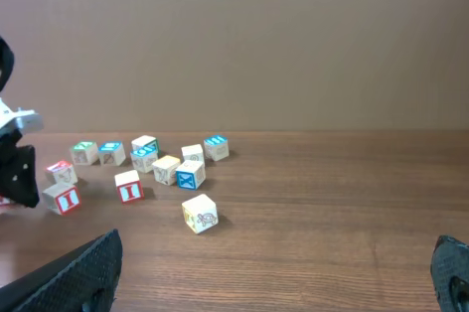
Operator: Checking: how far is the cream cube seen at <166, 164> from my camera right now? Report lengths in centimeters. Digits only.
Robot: 47.2
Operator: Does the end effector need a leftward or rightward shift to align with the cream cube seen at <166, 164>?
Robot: left
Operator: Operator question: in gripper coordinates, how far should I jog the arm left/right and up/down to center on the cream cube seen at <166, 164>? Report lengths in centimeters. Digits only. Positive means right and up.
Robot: -16.5, -16.8
